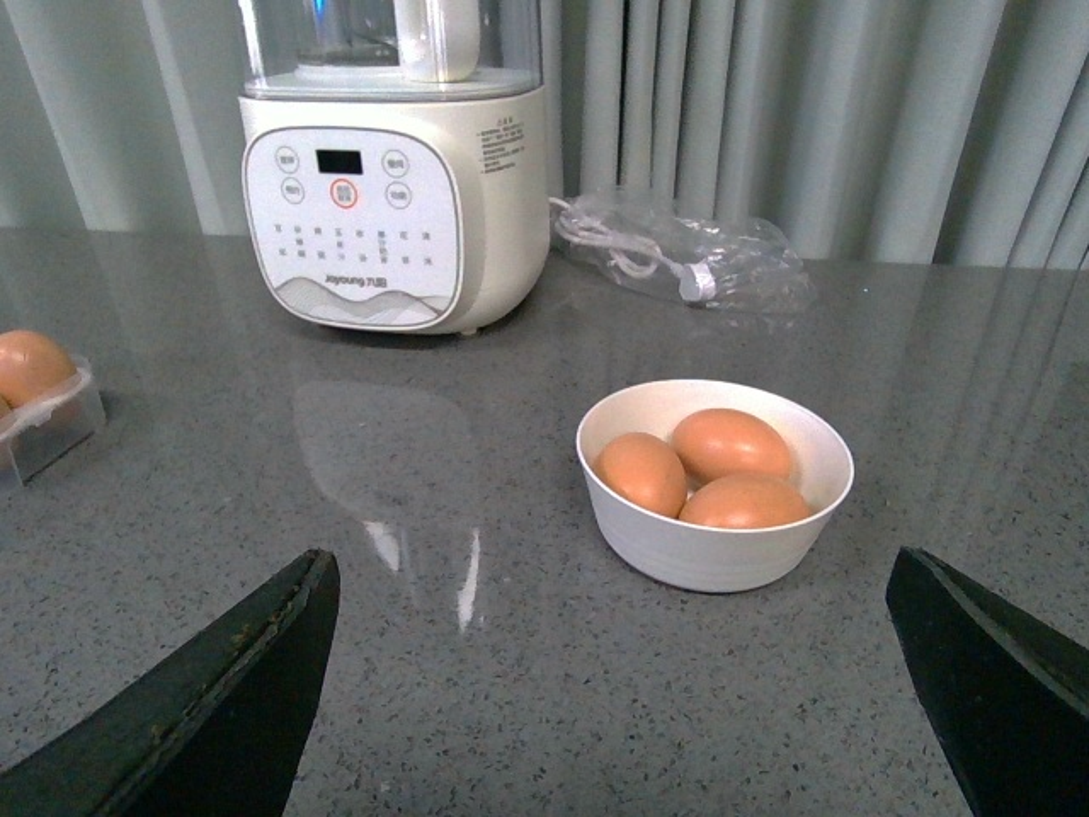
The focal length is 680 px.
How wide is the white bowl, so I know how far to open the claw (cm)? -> Looks like 10.8 centimeters.
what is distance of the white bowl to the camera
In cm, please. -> The depth is 26.2 centimeters.
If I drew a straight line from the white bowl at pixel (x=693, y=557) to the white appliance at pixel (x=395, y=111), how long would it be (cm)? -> About 31.1 centimeters, straight-line.
